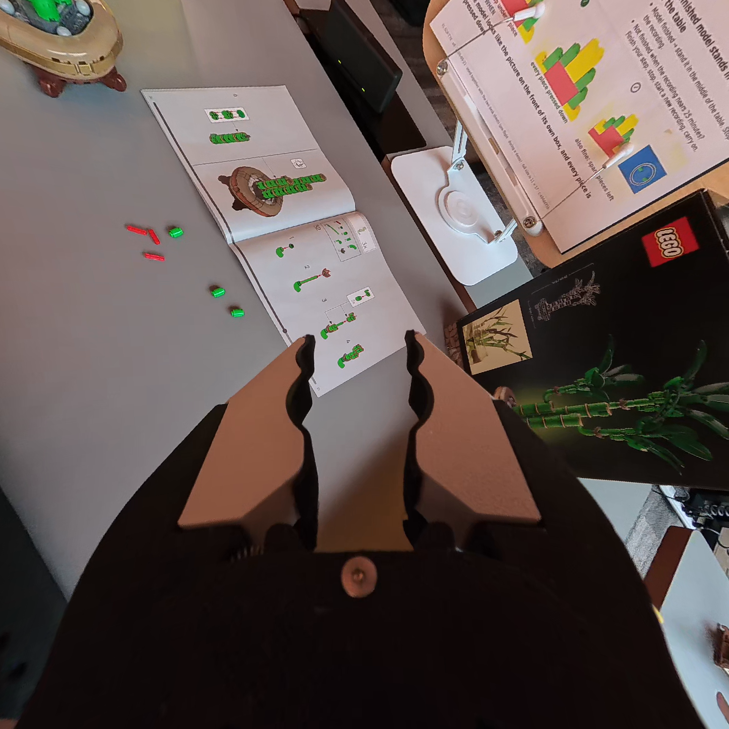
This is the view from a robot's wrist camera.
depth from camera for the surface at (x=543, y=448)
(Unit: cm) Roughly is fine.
8 centimetres.
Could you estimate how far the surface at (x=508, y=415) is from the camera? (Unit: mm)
88 millimetres.
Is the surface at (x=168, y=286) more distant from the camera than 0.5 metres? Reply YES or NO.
NO.
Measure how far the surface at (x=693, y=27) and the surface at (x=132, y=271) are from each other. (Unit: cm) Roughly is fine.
51 centimetres.
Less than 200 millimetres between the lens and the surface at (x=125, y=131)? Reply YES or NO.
NO.
